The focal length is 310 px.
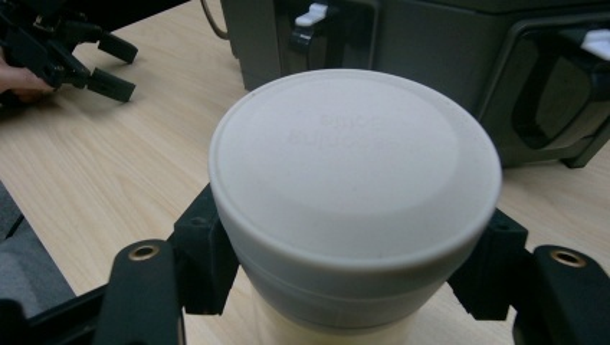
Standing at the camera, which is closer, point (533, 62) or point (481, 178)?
point (481, 178)

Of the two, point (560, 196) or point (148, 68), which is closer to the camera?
point (560, 196)

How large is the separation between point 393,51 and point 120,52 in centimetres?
32.2

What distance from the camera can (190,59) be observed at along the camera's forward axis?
0.376 meters

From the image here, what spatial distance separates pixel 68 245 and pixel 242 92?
0.644 feet

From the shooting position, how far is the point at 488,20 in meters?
0.154

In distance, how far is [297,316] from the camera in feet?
0.224

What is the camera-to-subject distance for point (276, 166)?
0.212 ft

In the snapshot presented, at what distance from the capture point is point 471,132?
70 millimetres

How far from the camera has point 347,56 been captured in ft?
0.705

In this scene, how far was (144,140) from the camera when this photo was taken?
27.1cm

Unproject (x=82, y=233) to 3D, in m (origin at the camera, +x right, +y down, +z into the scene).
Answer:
(-0.147, 0.041, 0.205)

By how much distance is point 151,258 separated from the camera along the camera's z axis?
65mm

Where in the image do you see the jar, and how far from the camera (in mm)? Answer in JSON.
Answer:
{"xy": [356, 166], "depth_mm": 64}

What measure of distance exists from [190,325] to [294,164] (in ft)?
0.459

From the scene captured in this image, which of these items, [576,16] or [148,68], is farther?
[148,68]

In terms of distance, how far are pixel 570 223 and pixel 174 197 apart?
0.869 feet

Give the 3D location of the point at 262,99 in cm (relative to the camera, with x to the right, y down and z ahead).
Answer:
(-1.1, -1.8, 7.9)
